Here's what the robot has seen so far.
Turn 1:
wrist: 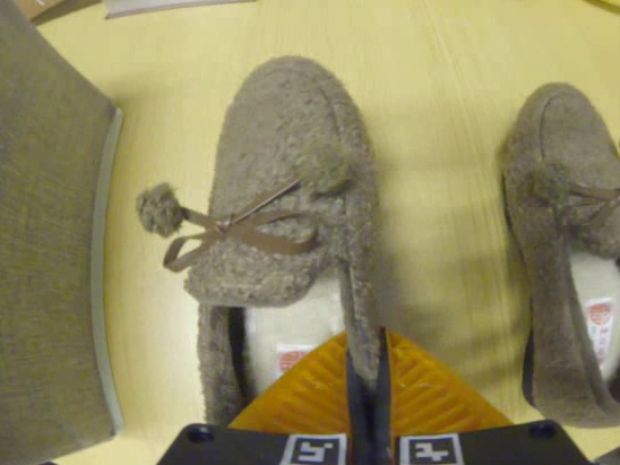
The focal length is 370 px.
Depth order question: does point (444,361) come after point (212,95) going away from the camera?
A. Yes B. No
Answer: B.
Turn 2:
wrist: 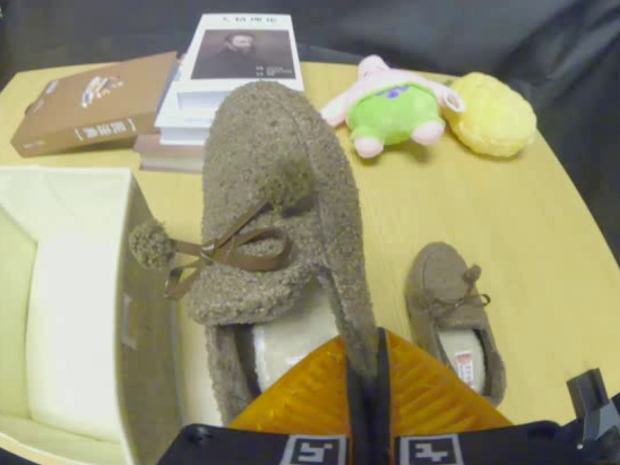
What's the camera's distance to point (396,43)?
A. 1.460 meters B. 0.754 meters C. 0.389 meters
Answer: B.
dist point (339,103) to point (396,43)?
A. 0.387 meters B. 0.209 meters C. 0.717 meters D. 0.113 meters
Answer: A.
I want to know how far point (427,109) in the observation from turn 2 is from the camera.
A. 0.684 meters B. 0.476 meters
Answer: B.
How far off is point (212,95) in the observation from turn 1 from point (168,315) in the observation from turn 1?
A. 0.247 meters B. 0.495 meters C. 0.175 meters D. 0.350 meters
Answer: C.
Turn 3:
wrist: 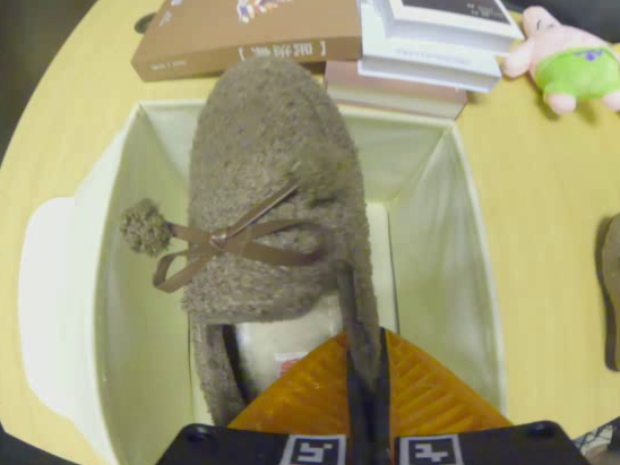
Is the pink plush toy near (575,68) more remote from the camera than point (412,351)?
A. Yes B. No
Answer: A.
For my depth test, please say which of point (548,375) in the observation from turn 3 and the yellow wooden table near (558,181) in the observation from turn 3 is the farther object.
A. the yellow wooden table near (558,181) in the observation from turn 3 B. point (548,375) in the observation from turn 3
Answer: A.
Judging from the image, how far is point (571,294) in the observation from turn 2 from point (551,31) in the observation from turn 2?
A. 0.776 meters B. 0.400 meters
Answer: A.
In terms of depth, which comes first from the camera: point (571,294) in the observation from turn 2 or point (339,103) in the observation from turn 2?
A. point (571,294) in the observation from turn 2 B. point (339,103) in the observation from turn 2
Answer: A.
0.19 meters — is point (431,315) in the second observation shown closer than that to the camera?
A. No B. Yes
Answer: A.
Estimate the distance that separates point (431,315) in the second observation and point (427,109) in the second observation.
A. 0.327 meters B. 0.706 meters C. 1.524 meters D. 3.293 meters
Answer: A.
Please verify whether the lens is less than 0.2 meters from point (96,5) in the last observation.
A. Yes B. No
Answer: B.
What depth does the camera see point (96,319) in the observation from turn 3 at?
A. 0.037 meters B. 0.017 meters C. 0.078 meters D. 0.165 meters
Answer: D.
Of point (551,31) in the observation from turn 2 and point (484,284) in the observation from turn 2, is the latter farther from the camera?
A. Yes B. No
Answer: B.
